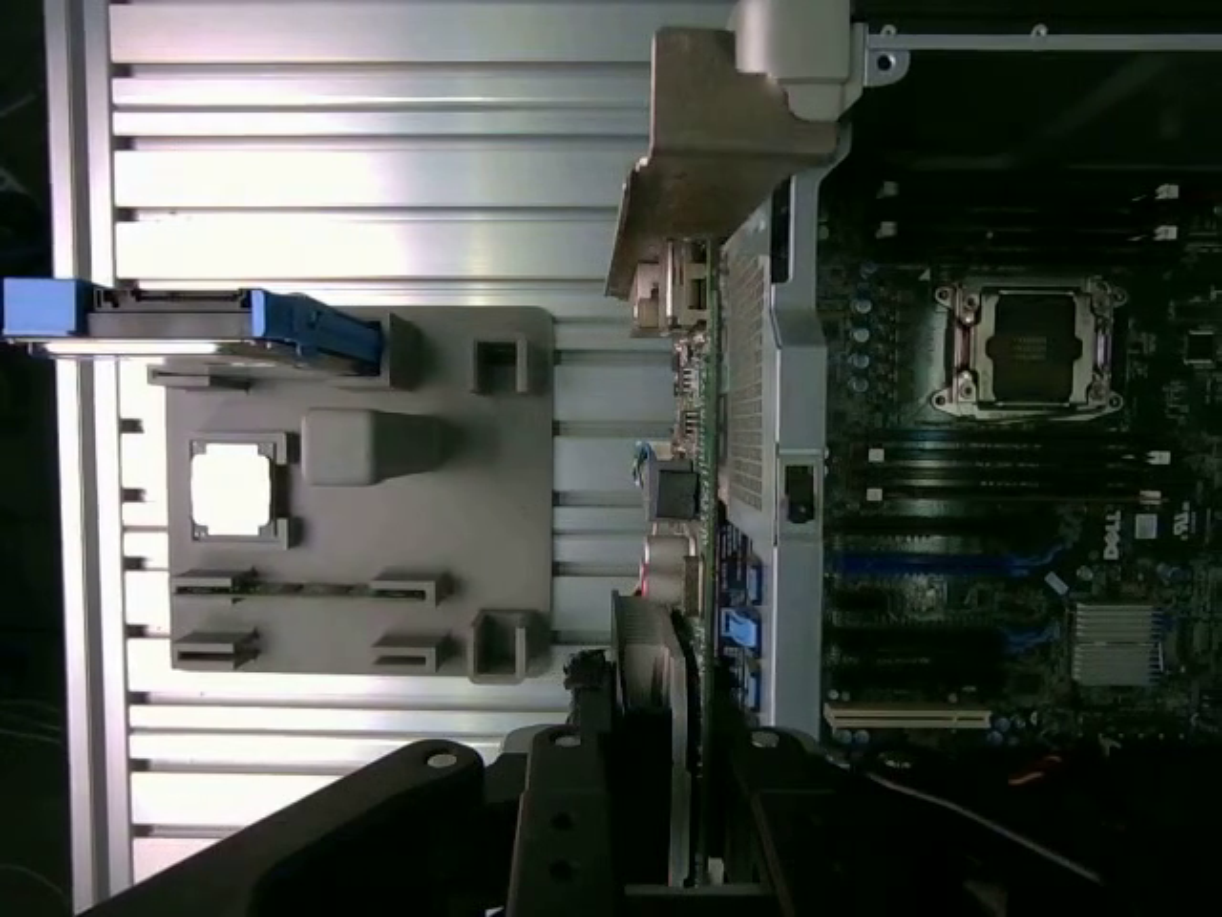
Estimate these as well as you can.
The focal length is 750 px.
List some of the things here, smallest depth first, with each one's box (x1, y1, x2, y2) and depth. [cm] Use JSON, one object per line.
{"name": "silver cpu chip", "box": [930, 277, 1127, 422], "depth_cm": 39.6}
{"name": "black computer motherboard", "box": [819, 170, 1222, 745], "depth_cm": 40.1}
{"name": "silver cpu chip", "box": [191, 443, 273, 539], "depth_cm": 40.8}

